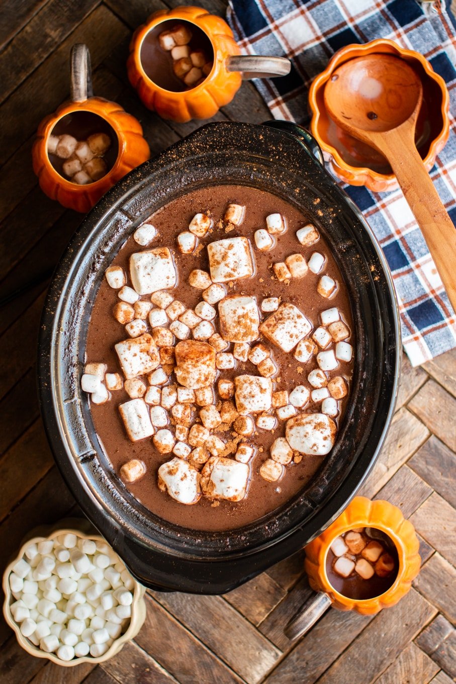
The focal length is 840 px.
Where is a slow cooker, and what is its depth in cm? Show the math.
Position in the image: (69, 327)
Opposite edges: (182, 590), (257, 125)
Apparent size = √((257 − 182)² + (590 − 125)²) = 471 px
Physical size ≈ 33.0 cm
Distance from the camera = focal length × physical size ÷ apparent size = 840 × 33.0 ÷ 471 = 58.9 cm
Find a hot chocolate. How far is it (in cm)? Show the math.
Position in the image: (218, 357)
Opposite edges: (199, 527), (238, 188)
Apparent size = √((238 − 199)² + (527 − 188)²) = 341 px
Physical size ≈ 24.4 cm
Distance from the camera = focal length × physical size ÷ apparent size = 840 × 24.4 ÷ 341 = 60.1 cm
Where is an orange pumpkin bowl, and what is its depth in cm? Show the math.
Position in the image: (362, 155)
Opposite edges: (330, 163), (437, 74)
Apparent size = √((437 − 330)² + (163 − 74)²) = 139 px
Physical size ≈ 10.9 cm
Distance from the camera = focal length × physical size ÷ apparent size = 840 × 10.9 ÷ 139 = 65.9 cm
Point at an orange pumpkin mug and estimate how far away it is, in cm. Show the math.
Position in the image: (192, 64)
Opposite edges: (127, 60), (289, 70)
Apparent size = √((289 − 127)² + (70 − 60)²) = 162 px
Physical size ≈ 12.6 cm
Distance from the camera = focal length × physical size ÷ apparent size = 840 × 12.6 ÷ 162 = 65.3 cm
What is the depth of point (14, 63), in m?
0.708
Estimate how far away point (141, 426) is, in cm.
59.8
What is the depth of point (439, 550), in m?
0.715
